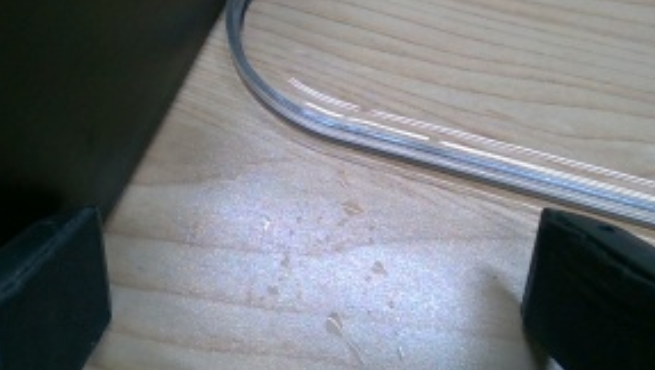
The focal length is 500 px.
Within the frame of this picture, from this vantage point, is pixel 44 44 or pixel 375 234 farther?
pixel 375 234

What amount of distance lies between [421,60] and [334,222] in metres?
0.052

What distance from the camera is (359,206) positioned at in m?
0.110

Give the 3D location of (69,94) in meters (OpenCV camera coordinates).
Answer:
(-0.044, -0.016, 0.082)

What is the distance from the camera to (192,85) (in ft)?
0.403

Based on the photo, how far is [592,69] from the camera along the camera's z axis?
0.450 feet

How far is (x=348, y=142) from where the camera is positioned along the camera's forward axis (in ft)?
0.386

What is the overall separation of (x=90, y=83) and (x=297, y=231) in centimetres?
5.0

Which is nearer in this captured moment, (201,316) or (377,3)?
(201,316)

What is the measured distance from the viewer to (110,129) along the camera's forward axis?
3.82 inches

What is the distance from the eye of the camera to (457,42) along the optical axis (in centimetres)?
13.8

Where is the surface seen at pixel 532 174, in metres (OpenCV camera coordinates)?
(0.046, -0.002, 0.119)

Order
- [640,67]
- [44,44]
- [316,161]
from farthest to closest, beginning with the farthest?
[640,67], [316,161], [44,44]

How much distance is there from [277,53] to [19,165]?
7.3cm

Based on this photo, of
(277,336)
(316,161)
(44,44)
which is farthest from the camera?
(316,161)

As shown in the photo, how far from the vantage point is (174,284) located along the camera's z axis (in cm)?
9.7

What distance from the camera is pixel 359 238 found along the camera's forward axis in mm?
107

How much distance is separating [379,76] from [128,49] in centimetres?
6.2

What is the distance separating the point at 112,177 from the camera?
102 mm

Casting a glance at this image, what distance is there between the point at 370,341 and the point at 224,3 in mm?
97

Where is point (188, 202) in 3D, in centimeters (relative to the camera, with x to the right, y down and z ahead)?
(-3.1, 0.4, 10.7)

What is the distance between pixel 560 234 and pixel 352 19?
3.24 inches

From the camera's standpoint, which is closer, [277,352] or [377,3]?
[277,352]
